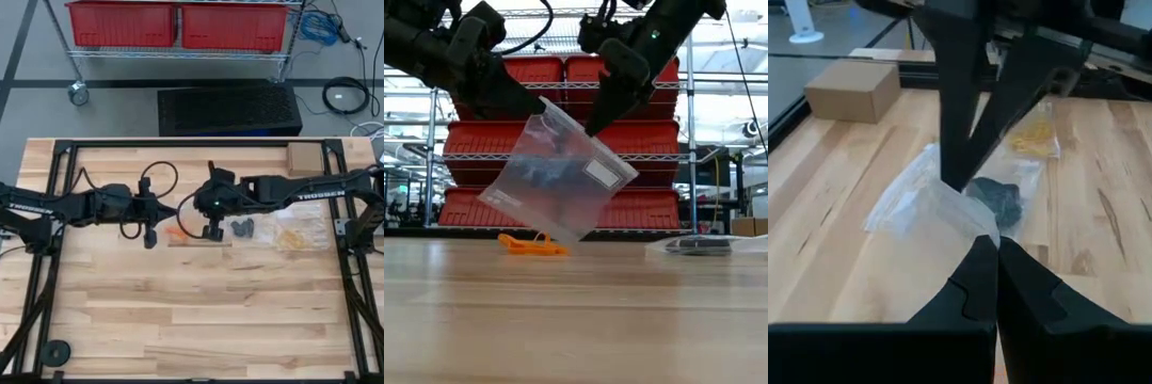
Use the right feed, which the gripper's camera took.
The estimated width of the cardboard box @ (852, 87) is 0.138 m.
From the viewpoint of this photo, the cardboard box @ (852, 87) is 0.485 m away.
